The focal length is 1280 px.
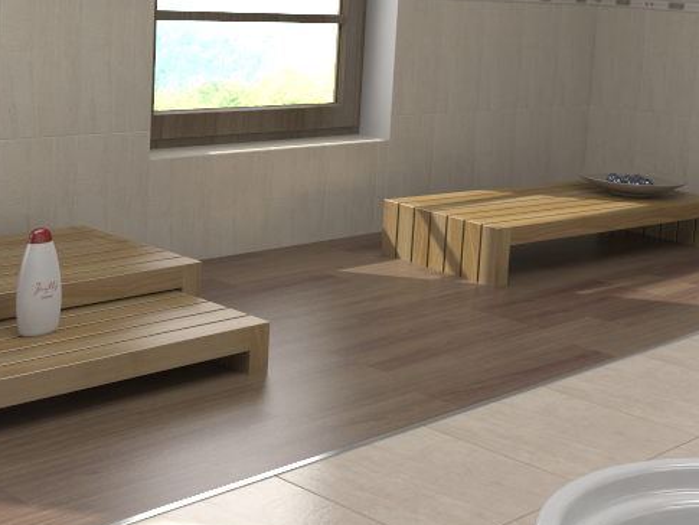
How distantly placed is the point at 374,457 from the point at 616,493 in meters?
0.56

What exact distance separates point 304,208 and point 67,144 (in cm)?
117

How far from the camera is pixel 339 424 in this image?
10.5 ft

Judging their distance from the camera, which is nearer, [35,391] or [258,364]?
[35,391]

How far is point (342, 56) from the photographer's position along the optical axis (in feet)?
17.7

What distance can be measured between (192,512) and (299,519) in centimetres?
22

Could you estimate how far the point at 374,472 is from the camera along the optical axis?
9.57ft

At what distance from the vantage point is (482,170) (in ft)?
19.6

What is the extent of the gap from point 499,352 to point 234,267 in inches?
50.1

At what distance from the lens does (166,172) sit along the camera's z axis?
4.65 metres

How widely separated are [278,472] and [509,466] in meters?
0.54

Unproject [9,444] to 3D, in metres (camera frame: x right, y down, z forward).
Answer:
(-0.77, 0.41, 2.97)

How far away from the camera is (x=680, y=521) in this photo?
117 inches

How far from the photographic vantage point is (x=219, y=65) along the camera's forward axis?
497 cm

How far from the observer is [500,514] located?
2728 millimetres

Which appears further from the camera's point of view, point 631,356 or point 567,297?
point 567,297

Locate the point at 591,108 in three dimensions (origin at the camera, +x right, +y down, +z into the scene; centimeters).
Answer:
(125, -79, 651)

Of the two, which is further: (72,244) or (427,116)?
(427,116)

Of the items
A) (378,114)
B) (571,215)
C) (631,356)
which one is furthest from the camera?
(378,114)

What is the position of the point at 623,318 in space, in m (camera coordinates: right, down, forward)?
(0.93, 0.19, 4.34)

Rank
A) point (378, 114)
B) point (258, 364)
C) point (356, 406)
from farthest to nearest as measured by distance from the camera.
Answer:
point (378, 114) > point (258, 364) > point (356, 406)

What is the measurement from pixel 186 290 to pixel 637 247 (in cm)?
241

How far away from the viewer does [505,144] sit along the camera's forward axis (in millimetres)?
6066
